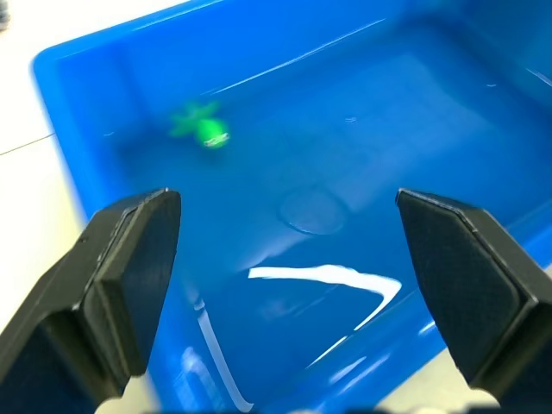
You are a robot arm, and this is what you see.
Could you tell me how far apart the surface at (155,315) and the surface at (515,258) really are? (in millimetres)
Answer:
73
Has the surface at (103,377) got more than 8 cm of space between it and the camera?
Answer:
No.
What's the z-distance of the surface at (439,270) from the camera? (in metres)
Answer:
0.079
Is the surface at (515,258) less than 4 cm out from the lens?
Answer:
No.
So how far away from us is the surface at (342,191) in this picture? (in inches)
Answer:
7.6
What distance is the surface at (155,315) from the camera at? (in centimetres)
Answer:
7.5
